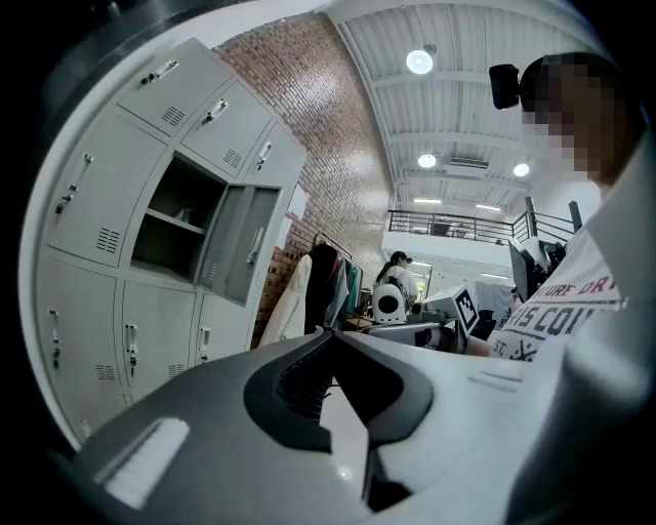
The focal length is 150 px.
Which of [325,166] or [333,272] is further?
[325,166]

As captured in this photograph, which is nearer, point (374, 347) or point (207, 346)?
point (374, 347)

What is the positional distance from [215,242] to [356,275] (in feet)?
5.842

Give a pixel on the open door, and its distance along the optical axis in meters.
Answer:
[242, 240], 0.493 meters

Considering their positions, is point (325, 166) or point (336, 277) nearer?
point (336, 277)

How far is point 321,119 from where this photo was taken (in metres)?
1.651

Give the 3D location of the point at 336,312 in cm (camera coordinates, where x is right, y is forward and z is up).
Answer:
(7.9, 155.7, -53.0)

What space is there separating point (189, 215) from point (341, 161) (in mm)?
2424

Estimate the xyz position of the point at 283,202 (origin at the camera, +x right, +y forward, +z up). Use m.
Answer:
(-0.255, 0.815, 0.329)

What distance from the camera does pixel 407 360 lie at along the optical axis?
0.205 feet

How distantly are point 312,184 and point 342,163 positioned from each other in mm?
1034

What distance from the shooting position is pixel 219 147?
45.4 centimetres

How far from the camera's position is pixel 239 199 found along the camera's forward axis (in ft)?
1.712

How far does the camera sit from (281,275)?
5.023ft

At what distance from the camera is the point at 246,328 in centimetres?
69.6

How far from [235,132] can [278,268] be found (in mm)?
1175

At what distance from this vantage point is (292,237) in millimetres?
1605

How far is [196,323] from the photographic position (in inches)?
18.68
